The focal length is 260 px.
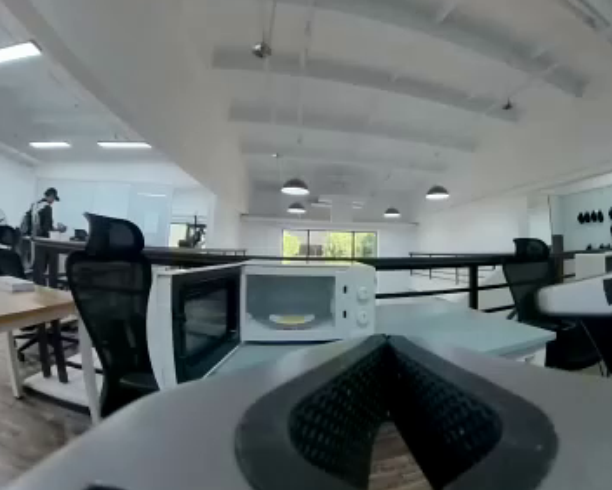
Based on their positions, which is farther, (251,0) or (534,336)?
(251,0)

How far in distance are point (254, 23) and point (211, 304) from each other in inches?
136.33

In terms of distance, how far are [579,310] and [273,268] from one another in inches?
31.24

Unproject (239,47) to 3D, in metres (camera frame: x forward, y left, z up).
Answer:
(3.151, 1.090, 2.653)

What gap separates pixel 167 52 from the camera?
2.524 m

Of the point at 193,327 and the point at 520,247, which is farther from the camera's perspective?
the point at 520,247

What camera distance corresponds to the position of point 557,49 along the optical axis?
1838 millimetres

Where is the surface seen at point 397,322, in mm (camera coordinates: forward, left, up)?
(1081, -378, -345)

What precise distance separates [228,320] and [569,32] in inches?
172.51

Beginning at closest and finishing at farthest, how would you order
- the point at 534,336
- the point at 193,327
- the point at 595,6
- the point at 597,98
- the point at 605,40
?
the point at 193,327 < the point at 534,336 < the point at 595,6 < the point at 605,40 < the point at 597,98

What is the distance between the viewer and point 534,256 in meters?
1.445

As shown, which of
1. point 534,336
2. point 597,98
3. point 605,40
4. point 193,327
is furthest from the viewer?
point 597,98

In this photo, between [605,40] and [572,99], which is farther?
[572,99]

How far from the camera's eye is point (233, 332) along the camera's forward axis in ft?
2.643

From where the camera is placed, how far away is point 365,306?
2.713 ft

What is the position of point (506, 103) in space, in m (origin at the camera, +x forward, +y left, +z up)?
(3.179, -3.320, 2.423)

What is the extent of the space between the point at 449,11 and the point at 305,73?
2186 mm

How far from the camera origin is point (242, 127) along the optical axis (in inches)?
197.06

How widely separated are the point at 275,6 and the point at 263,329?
3.208 meters

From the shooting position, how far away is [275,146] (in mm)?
5638

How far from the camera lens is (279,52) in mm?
3202

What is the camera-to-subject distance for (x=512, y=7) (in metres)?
1.582

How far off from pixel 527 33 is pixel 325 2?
2580 millimetres
